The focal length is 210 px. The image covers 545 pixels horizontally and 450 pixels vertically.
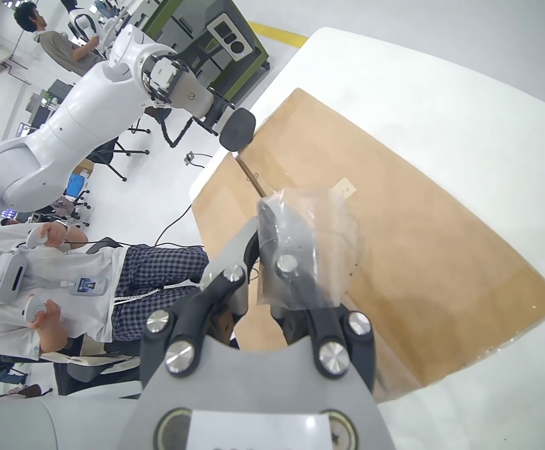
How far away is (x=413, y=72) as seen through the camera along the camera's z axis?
324mm

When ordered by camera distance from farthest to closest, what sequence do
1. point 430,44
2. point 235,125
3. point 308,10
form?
point 308,10 → point 430,44 → point 235,125

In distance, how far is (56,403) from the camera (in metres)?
0.267

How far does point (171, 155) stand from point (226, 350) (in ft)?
7.402

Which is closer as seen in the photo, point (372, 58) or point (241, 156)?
point (241, 156)

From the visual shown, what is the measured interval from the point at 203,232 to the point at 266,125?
7.02 inches

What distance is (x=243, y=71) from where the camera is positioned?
150.7 cm

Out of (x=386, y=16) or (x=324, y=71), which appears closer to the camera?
(x=324, y=71)

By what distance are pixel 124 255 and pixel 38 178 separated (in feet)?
1.946

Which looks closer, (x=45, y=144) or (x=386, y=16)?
(x=45, y=144)

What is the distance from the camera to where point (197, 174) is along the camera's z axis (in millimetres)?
1688

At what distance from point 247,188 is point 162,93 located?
5.62 inches

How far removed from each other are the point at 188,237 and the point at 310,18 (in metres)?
1.975

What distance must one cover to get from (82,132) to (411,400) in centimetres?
60.8

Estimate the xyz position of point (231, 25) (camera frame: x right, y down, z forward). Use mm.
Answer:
(-38, -232, 234)

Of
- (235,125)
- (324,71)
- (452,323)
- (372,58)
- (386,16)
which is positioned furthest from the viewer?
(386,16)

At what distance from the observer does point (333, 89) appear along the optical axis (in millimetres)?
421

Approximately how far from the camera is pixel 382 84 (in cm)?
35.4

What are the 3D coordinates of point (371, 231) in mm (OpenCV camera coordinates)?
(89, 12, 162)

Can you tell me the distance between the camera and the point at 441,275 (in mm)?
128

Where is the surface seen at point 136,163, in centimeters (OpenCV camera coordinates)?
(-156.0, -64.8, 247.2)

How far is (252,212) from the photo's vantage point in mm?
249

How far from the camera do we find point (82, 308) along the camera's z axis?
68.5 centimetres
